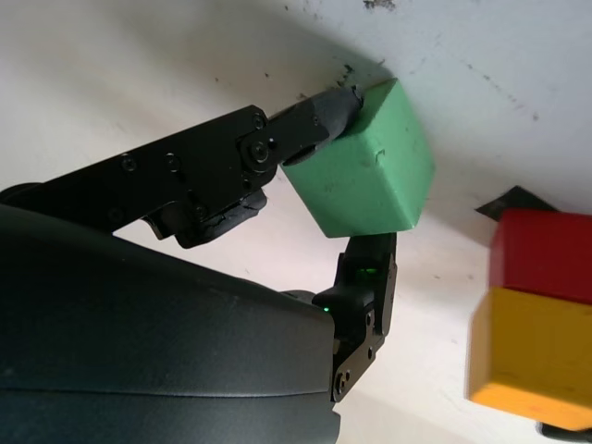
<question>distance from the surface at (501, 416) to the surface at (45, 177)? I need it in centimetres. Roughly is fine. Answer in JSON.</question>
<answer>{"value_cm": 67}</answer>
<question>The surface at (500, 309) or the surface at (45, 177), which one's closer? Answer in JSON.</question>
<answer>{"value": "surface at (500, 309)"}</answer>
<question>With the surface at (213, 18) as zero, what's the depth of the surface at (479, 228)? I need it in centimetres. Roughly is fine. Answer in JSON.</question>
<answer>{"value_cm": 5}</answer>
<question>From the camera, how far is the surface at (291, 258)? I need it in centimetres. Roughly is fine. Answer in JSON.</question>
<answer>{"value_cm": 34}</answer>
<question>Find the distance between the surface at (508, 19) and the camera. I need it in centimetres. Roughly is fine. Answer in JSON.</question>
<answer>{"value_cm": 13}</answer>
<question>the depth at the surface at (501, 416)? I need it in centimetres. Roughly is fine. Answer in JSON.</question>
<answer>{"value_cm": 54}</answer>
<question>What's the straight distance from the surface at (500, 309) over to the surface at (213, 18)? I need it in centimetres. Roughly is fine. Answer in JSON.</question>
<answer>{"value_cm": 19}</answer>
